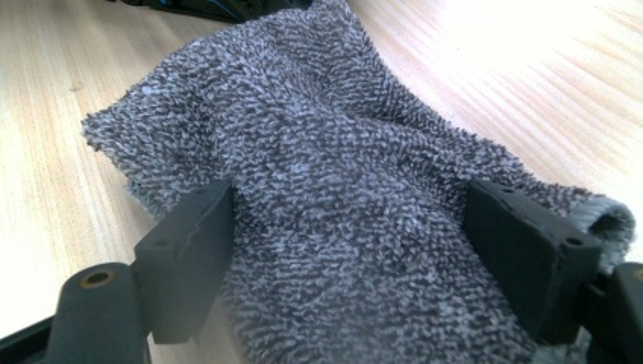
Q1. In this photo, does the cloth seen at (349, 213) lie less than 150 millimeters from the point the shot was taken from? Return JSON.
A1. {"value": true}

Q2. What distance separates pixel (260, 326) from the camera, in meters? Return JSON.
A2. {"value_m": 0.075}

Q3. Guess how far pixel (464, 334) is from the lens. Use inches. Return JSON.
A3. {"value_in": 2.9}

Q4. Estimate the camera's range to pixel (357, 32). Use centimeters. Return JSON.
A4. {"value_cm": 12.1}

